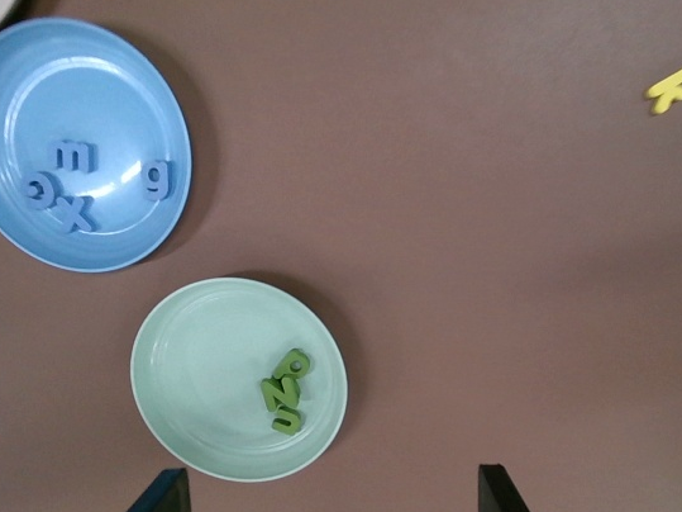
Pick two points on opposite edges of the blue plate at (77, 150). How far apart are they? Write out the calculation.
Actual span ≈ 20.0 cm
Opposite edges: (75, 20), (75, 270)
Span in pixels = 270 - 20 = 250 px
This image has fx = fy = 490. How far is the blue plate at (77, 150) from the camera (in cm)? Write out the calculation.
Distance = focal length · actual span / span in pixels = 490 · 20.0 / 250 = 39.2 cm
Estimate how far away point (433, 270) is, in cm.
42.5
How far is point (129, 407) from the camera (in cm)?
48.1
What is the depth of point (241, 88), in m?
0.398
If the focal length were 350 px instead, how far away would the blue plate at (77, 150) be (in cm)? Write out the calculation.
Distance = focal length · actual span / span in pixels = 350 · 20.0 / 250 = 28.0 cm
